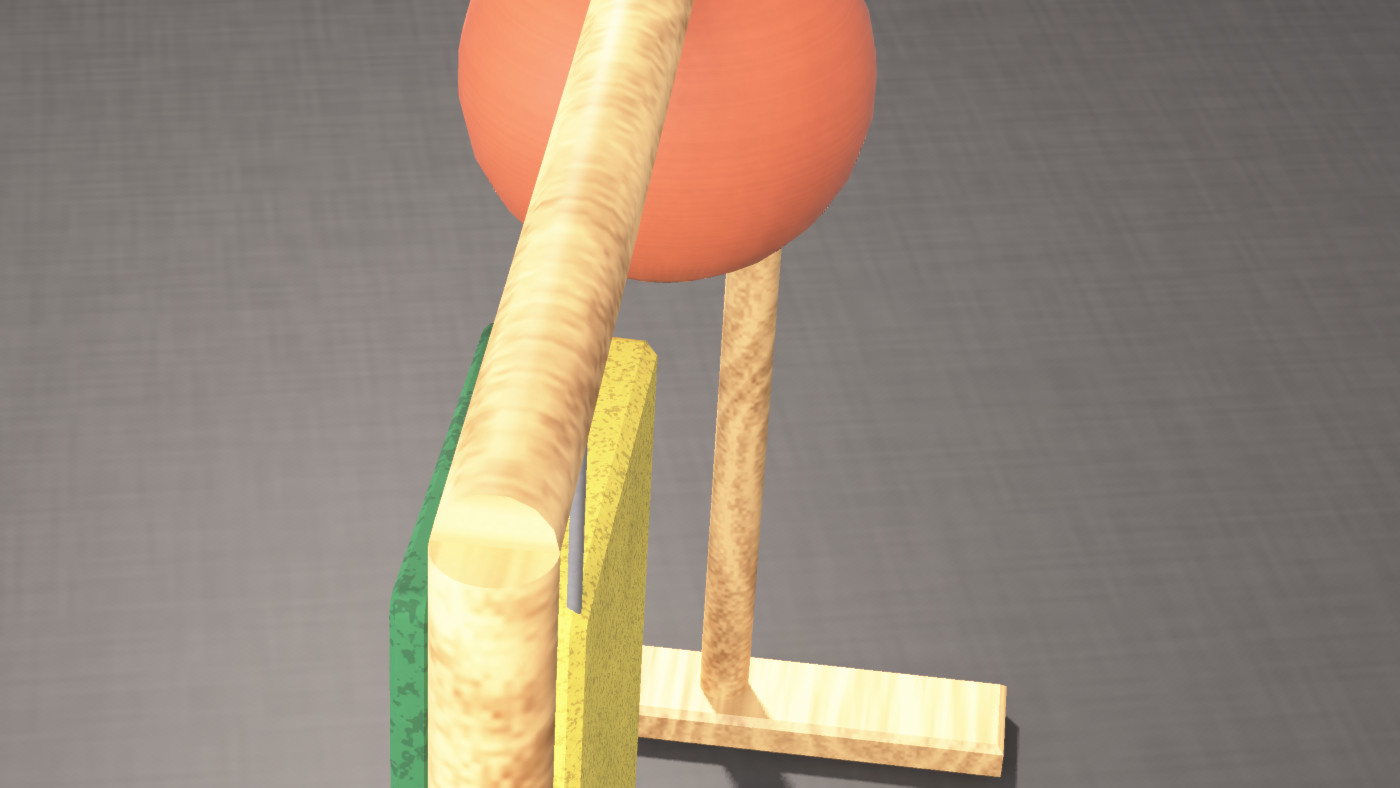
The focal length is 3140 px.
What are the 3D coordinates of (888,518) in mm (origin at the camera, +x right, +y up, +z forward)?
(59, -39, 976)

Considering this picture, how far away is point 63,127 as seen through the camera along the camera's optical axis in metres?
1.146

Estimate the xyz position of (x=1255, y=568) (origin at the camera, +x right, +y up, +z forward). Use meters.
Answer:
(0.171, -0.054, 0.964)

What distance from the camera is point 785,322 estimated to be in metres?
1.064

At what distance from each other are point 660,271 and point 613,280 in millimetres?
127

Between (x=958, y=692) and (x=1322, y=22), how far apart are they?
47.4 cm

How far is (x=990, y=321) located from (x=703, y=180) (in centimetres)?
60.5

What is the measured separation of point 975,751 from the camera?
87.3 cm

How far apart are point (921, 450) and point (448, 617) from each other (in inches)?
27.08

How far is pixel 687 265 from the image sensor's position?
48.8cm

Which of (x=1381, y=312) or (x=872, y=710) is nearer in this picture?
(x=872, y=710)

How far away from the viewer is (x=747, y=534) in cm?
85.0

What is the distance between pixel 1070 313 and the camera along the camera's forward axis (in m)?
1.077

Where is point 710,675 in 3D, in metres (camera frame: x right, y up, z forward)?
(0.003, -0.079, 0.880)

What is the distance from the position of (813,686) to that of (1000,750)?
57 mm

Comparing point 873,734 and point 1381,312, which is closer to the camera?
point 873,734

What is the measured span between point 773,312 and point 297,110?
39.9 cm

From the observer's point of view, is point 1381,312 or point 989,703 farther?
point 1381,312

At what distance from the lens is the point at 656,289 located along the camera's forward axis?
1077 millimetres

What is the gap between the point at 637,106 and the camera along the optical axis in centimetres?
39.3

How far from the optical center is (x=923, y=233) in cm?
111.5
